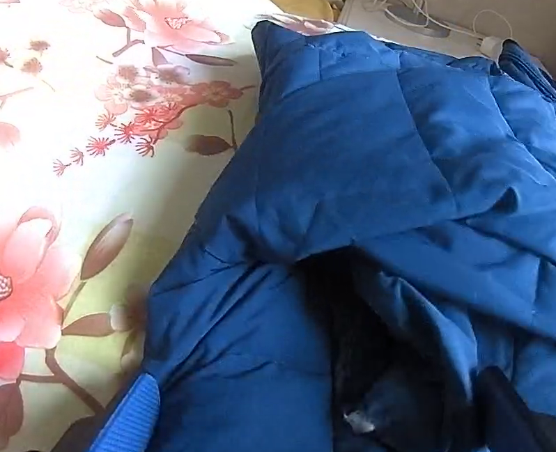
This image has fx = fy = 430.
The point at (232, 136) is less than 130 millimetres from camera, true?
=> No.
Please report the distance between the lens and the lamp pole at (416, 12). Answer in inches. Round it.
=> Approx. 32 inches.
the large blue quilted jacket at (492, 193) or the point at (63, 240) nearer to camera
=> The large blue quilted jacket at (492, 193).
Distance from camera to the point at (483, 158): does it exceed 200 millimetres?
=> No.
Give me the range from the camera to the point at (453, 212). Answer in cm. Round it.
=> Approx. 11 centimetres.
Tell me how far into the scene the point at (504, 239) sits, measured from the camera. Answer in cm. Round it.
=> Approx. 11 centimetres.
